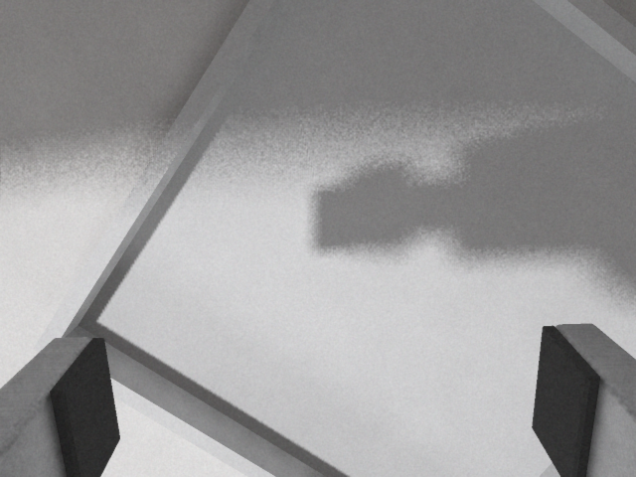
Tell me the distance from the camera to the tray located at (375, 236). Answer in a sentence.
That's 0.19 meters.

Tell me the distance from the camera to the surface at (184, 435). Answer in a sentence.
That's 0.19 meters.

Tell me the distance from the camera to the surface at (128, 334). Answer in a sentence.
That's 0.20 meters.

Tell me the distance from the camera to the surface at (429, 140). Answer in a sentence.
That's 0.18 meters.

